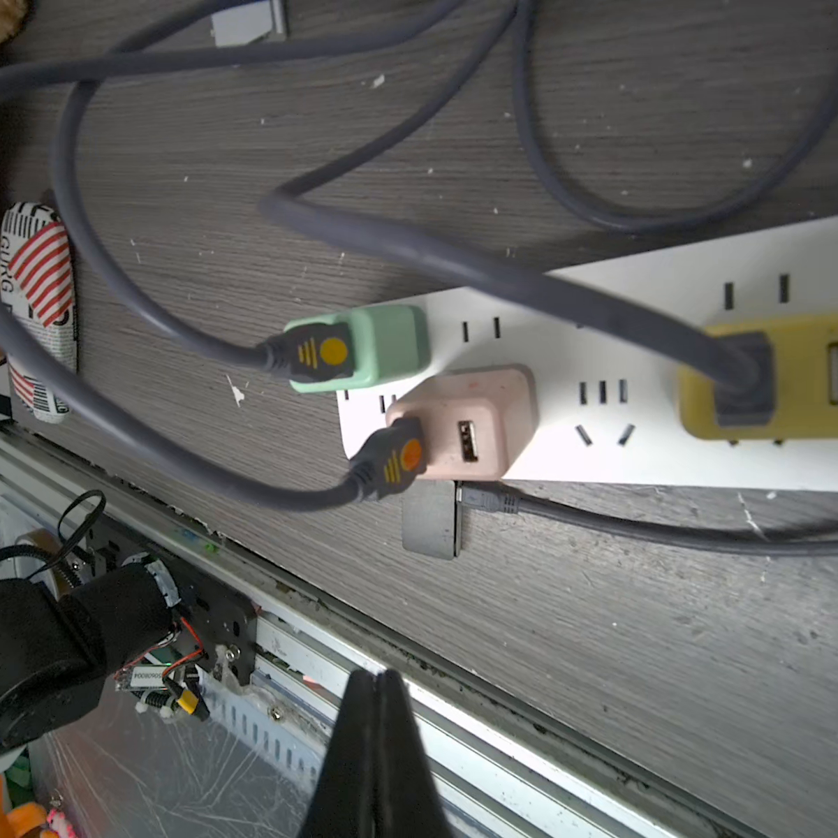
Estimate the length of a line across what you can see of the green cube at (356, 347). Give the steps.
Actual span ≈ 2.6 cm
Edges: (352, 310), (362, 387)
Span in pixels = sqrt((362 - 352)^2 + (387 - 310)^2) = 78 px
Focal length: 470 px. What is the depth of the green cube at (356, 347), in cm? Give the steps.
Distance from the camera = focal length * actual span / span in pixels = 470 * 2.6 / 78 = 15.7 cm
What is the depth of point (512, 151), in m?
0.184
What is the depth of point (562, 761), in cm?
23.1
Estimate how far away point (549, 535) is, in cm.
21.3
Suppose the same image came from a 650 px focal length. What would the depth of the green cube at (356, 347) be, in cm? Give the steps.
Distance from the camera = focal length * actual span / span in pixels = 650 * 2.6 / 78 = 21.7 cm
